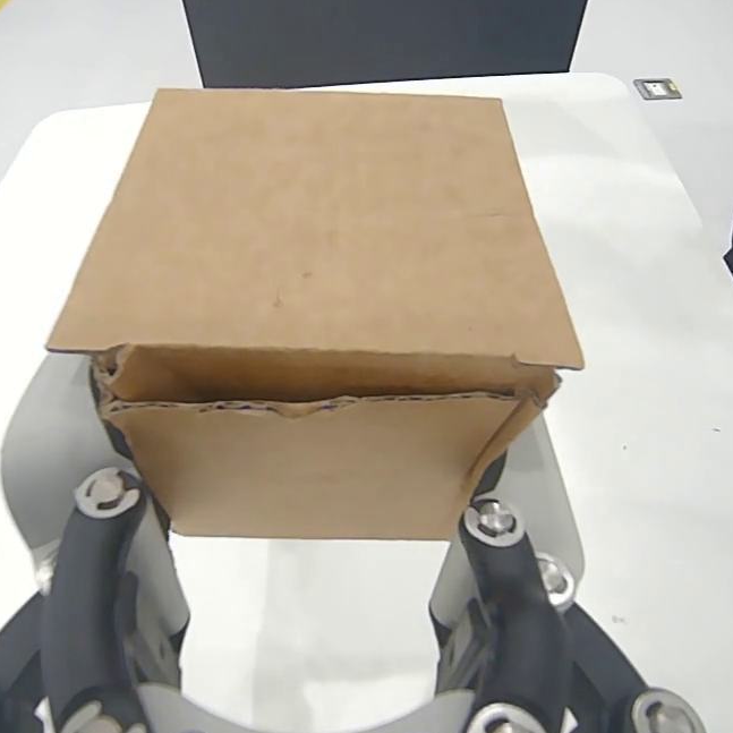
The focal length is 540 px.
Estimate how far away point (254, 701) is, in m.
0.247
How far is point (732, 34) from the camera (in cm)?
183.9
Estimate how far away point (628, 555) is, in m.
0.263
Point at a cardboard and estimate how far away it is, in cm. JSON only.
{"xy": [318, 309], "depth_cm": 8.4}
